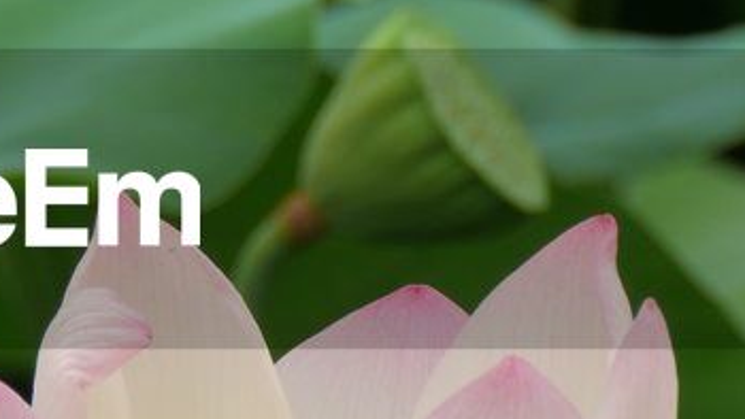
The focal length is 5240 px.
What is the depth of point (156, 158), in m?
1.246
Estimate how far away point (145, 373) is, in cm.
89.4
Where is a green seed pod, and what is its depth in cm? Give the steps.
Position in the image: (420, 141)
Edges: (324, 107), (548, 188)
Apparent span = √((548 − 324)² + (188 − 107)²) = 238 px
Real span ≈ 5.3 cm
Depth = focal length × real span / apparent span = 5240 × 5.3 / 238 = 116.7 cm
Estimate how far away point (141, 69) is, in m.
1.267
